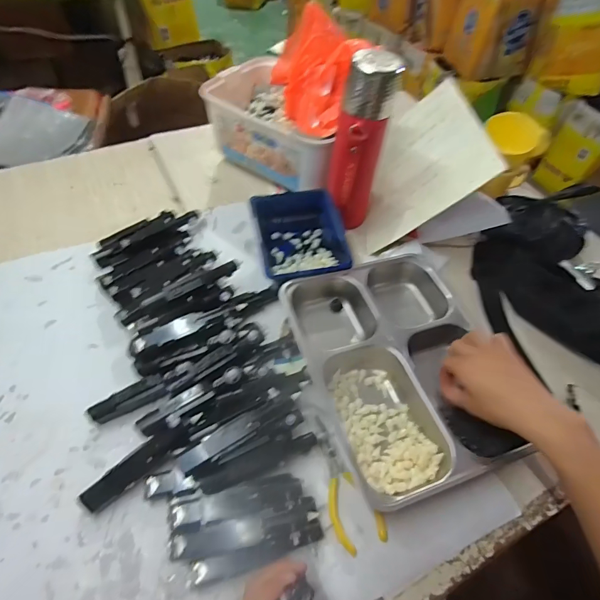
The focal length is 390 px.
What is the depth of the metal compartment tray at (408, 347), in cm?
45.8
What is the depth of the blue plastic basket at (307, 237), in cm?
54.8
